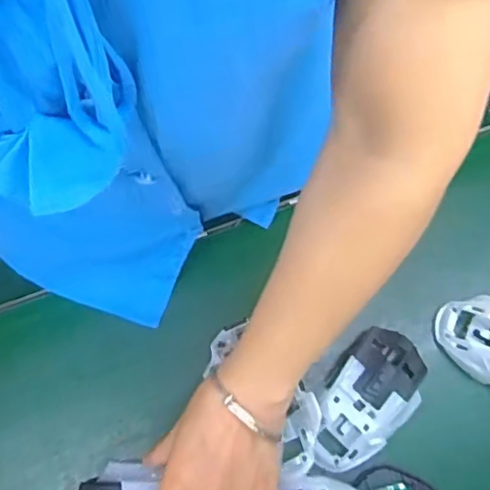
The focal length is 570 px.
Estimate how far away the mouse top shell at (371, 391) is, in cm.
44.3
